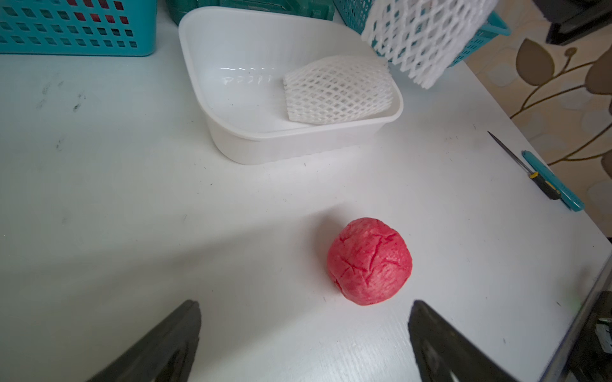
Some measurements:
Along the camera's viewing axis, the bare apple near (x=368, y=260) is 17 centimetres out.
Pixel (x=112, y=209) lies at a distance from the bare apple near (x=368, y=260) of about 22 centimetres.
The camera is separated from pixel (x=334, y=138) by 25 centimetres.
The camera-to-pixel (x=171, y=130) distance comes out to 22 centimetres.
